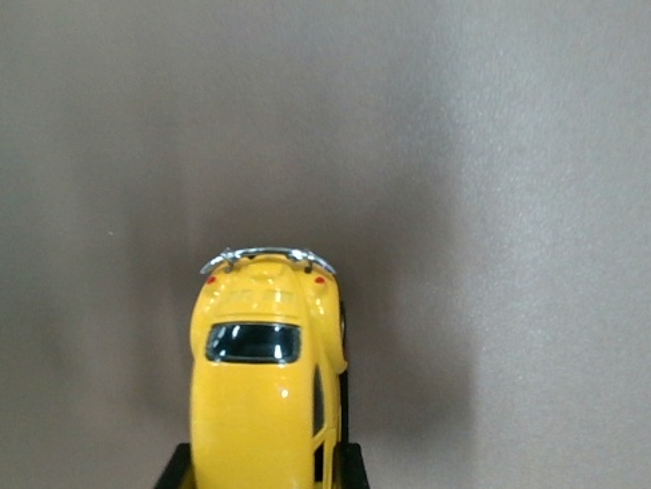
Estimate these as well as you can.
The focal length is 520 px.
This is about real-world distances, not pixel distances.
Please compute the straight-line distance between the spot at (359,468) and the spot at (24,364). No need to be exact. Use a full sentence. The estimated distance from the spot at (24,364) to the spot at (359,468) is 12 centimetres.
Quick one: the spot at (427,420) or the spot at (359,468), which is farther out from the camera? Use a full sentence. Ranking the spot at (359,468) and the spot at (427,420) by depth, the farther comes out as the spot at (427,420).
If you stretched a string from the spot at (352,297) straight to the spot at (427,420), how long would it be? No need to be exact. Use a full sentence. The 3D distance between the spot at (352,297) and the spot at (427,420) comes to 5 centimetres.
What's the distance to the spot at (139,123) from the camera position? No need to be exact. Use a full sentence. Measured from the camera, the spot at (139,123) is 16 centimetres away.
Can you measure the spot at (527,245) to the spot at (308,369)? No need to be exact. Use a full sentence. The spot at (308,369) lies at a distance from the spot at (527,245) of about 7 centimetres.
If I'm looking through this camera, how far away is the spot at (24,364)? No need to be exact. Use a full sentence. The camera's distance to the spot at (24,364) comes out to 17 centimetres.
